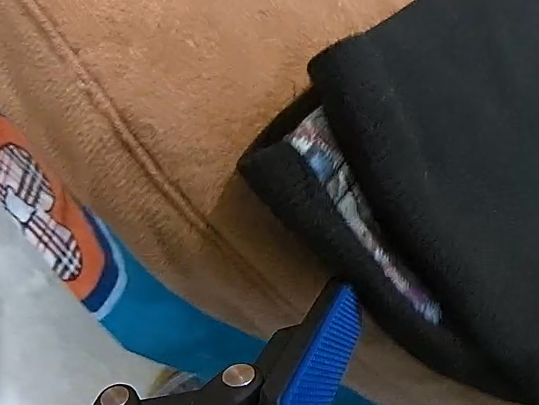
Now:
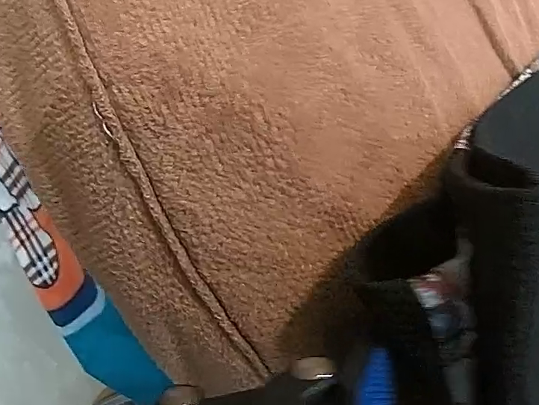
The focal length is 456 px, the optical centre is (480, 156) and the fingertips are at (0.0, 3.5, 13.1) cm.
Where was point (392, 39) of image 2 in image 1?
out of view
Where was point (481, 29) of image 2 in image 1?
out of view
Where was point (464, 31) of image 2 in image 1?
out of view
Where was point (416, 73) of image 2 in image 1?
out of view
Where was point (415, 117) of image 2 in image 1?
[332, 21]
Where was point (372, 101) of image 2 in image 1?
[290, 15]
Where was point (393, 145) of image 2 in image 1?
[314, 45]
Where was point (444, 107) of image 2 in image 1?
[361, 10]
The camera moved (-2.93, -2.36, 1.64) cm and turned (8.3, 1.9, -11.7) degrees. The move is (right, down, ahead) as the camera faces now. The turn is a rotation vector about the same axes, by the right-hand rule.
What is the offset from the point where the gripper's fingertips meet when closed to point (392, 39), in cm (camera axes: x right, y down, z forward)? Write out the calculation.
In image 1: out of view, so can't triangulate
Estimated depth ≈ 14.5 cm
Right of the camera = (x - centre x) · depth / focal length = (392 - 480) · 14.5 / 456 = -2.8 cm
Down from the camera = (y - centre y) · depth / focal length = (39 - 156) · 14.5 / 456 = -3.7 cm
Offset = (right, down, depth) - fingertips = (-2.8, -3.7, 14.5) - (0.0, 3.5, 13.1) = (-2.8, -7.2, 1.4) cm
Between the fingers? no
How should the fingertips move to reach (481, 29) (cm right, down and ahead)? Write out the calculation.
In image 1: out of view, so can't triangulate
Estimated depth ≈ 20.4 cm
Right of the camera = (x - centre x) · depth / focal length = (481 - 480) · 20.4 / 456 = 0.0 cm
Down from the camera = (y - centre y) · depth / focal length = (29 - 156) · 20.4 / 456 = -5.7 cm
Offset = (right, down, depth) - fingertips = (0.0, -5.7, 20.4) - (0.0, 3.5, 13.1) = (0.0, -9.2, 7.3) cm
Between the fingers? no
